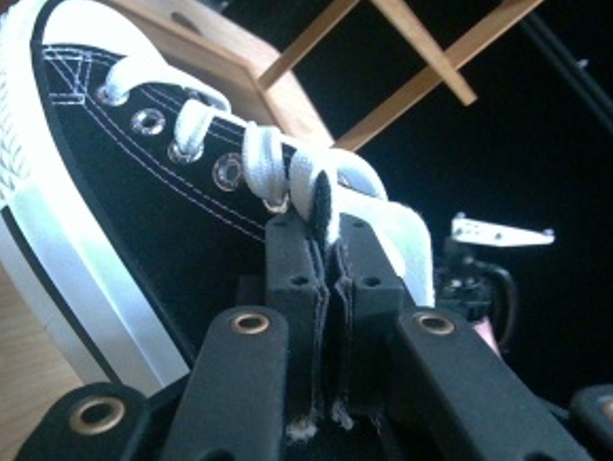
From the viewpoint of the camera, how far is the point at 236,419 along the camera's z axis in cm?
5.4

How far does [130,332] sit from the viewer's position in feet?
0.30

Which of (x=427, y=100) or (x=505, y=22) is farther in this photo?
(x=427, y=100)

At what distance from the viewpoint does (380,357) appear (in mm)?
83

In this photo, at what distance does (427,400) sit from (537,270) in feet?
4.12

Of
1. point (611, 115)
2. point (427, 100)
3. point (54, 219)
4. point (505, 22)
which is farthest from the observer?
point (427, 100)

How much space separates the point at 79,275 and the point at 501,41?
4.390ft

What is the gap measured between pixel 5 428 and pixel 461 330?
0.17 m

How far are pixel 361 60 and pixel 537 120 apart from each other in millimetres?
503

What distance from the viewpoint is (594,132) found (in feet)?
3.69

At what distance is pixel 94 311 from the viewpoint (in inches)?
3.61

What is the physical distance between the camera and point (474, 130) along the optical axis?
4.090 ft

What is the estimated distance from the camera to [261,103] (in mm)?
553

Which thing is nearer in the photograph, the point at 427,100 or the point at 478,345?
the point at 478,345

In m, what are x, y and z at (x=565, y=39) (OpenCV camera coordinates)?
(0.620, -0.460, 1.156)

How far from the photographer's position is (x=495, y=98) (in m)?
1.22

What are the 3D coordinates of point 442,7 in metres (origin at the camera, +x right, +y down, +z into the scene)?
(0.369, -0.611, 1.292)

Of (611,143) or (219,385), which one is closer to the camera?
(219,385)

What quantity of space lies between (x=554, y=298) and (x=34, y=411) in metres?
1.23

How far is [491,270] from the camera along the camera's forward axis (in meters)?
0.41

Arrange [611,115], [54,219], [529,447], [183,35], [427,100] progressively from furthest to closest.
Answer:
[427,100], [611,115], [183,35], [54,219], [529,447]

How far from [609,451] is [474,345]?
0.064ft

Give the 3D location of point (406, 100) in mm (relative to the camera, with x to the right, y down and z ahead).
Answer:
(101, -133, 482)
